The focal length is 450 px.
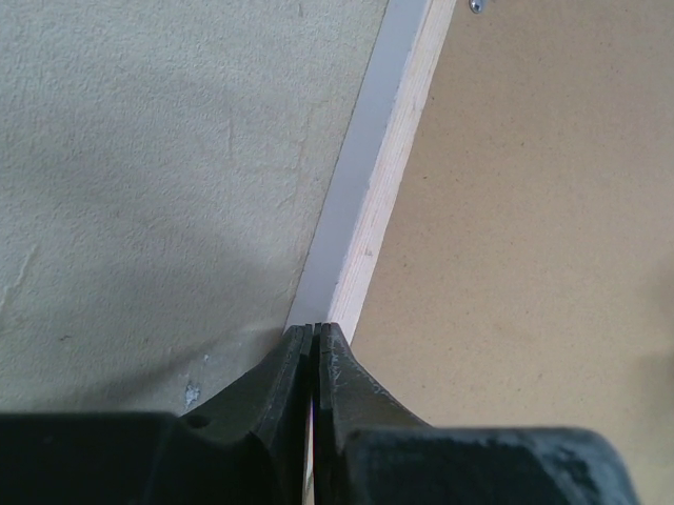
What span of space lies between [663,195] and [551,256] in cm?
12.4

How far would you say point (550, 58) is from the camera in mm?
222

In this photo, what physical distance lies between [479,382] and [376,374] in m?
0.07

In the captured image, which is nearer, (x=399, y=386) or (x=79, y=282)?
(x=79, y=282)

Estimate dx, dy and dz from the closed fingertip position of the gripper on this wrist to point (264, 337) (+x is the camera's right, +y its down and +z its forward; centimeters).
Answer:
(-1.8, 0.4, 1.3)

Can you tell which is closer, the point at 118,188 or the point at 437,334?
the point at 118,188

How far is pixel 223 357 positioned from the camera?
0.498 feet

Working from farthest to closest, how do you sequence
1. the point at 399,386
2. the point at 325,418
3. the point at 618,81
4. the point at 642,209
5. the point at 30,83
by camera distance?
the point at 642,209 > the point at 618,81 > the point at 399,386 > the point at 30,83 > the point at 325,418

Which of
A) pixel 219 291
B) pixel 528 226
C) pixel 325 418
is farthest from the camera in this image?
pixel 528 226

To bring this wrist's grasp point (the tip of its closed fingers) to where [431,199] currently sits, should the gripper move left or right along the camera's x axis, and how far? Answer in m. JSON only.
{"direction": "right", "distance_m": 0.047}

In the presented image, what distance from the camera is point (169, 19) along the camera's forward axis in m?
0.12

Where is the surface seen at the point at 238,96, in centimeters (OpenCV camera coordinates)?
(-3.1, -4.8, 14.1)

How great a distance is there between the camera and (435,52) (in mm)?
171

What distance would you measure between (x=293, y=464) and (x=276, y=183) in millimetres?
91

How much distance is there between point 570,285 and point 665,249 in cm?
11.0

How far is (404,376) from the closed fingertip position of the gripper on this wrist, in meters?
0.07

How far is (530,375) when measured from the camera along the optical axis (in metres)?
0.24

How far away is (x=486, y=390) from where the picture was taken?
0.740 feet

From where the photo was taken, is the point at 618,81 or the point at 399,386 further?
the point at 618,81

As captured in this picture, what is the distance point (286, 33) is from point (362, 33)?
3.4 cm

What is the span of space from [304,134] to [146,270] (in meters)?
0.07

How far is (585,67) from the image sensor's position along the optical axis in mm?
239

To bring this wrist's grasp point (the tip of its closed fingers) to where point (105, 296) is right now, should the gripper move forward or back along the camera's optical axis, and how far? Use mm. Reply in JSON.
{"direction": "back", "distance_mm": 23}

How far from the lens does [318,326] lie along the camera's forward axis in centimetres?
14.6

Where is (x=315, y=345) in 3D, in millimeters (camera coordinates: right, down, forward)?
(-6, 27, 132)

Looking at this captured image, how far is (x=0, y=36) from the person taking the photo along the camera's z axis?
0.10m

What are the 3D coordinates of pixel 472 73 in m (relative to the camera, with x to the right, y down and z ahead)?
(0.059, -0.078, 0.196)
